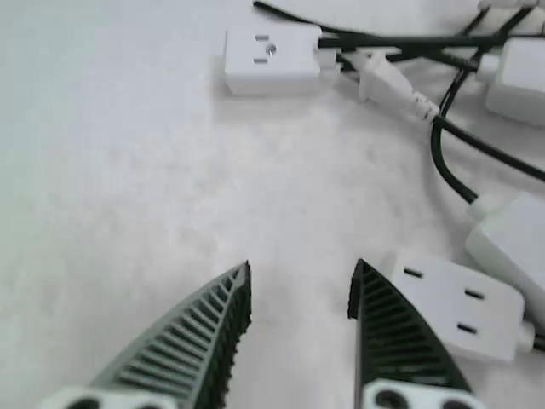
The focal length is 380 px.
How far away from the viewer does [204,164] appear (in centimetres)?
20.1

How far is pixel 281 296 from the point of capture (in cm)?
17.0

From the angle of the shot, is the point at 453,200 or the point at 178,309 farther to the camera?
the point at 453,200

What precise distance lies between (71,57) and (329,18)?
0.542ft

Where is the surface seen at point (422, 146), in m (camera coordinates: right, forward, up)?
(0.070, 0.180, 0.027)

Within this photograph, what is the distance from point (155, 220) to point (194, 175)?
30mm

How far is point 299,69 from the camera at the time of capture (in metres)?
0.186

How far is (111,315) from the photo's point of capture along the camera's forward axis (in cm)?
18.4

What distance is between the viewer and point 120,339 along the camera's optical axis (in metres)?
0.179

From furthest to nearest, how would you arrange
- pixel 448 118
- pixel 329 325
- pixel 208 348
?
1. pixel 448 118
2. pixel 329 325
3. pixel 208 348

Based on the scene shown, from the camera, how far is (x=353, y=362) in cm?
15.5

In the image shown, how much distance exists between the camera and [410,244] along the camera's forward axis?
0.166 metres

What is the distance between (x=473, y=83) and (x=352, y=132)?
0.200ft

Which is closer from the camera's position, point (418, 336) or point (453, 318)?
point (418, 336)

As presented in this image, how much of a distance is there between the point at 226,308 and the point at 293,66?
0.423 feet

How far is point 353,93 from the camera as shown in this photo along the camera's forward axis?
0.197 m

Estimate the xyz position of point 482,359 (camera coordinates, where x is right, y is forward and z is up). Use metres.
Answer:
(0.072, 0.134, -0.053)

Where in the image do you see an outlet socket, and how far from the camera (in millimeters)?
(451,308), 135 millimeters
